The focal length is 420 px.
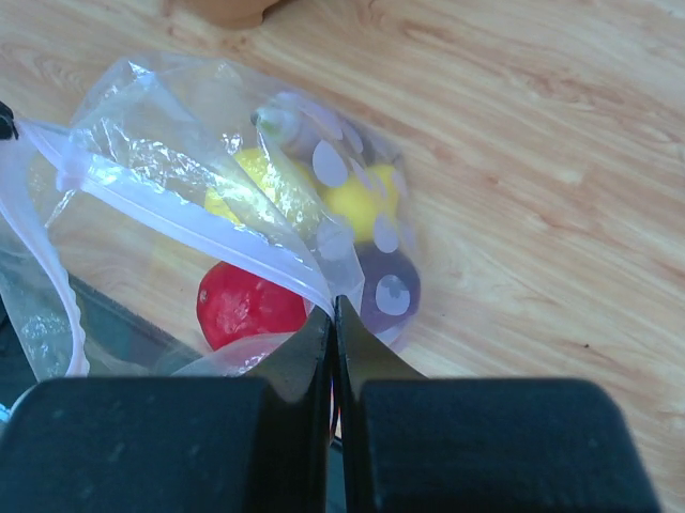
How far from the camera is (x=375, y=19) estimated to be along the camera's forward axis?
15.58 inches

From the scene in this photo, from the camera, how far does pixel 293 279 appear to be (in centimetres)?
13.9

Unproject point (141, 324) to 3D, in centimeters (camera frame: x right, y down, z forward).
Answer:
(-18.0, 6.4, 37.8)

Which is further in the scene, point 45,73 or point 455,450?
point 45,73

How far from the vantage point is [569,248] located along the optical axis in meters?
0.351

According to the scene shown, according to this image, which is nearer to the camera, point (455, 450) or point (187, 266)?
point (455, 450)

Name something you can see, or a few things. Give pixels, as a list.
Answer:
- red apple (250, 305)
- purple onion (392, 295)
- zip strip (214, 231)

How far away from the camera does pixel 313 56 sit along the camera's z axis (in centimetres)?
39.7

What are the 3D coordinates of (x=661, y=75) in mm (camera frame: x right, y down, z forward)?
(286, -159, 362)

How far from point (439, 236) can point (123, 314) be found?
0.296 meters

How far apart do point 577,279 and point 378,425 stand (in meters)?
0.371

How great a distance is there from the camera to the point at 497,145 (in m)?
0.369

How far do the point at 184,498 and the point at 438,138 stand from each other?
381mm

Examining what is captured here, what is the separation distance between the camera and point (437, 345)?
0.351 metres

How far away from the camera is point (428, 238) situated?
36.4 centimetres

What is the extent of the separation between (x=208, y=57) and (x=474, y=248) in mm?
313

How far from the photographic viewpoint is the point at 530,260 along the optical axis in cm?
35.3
